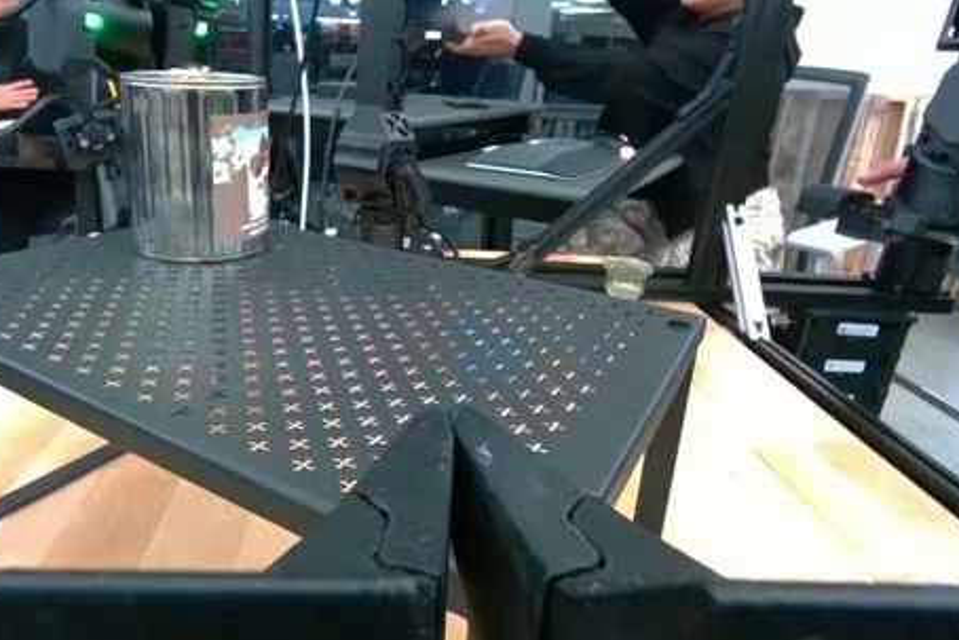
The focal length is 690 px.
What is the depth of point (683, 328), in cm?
27.8
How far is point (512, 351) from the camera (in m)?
0.250
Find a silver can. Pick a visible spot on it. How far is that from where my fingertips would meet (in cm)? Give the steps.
Where the fingertips would meet: at (443, 437), depth ≈ 11.0 cm
Silver can: at (193, 110), depth ≈ 32.6 cm
Forward = object depth - fingertip depth = 32.6 - 11.0 = 21.6 cm
Right of the fingertips ≈ -9.9 cm
Down from the fingertips ≈ -11.8 cm
Distance = √(forward² + right² + down²) = √(21.6² + (-9.9)² + (-11.8)²) = 26.5 cm
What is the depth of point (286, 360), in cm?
23.6
